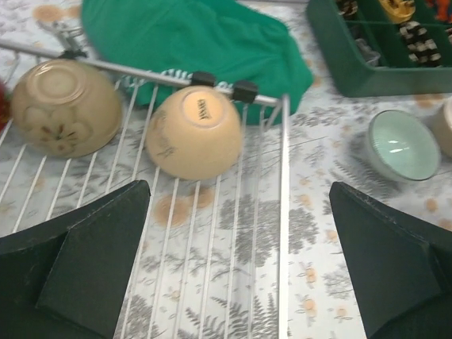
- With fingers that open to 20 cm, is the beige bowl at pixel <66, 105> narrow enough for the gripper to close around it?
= yes
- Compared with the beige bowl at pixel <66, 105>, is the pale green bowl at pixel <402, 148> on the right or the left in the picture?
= right
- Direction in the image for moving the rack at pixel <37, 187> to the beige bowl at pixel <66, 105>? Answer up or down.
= up
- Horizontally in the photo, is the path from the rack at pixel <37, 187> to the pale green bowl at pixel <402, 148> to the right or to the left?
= right
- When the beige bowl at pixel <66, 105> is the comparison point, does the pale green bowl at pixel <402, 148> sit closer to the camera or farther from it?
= farther
